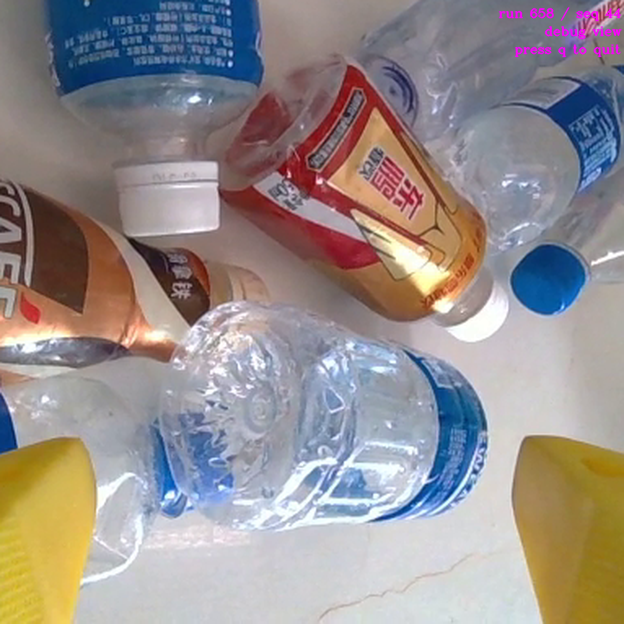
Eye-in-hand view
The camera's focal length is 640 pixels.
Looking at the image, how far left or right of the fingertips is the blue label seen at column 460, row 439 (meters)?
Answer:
right: 0.055 meters
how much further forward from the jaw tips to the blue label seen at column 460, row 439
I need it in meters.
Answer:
0.098 meters
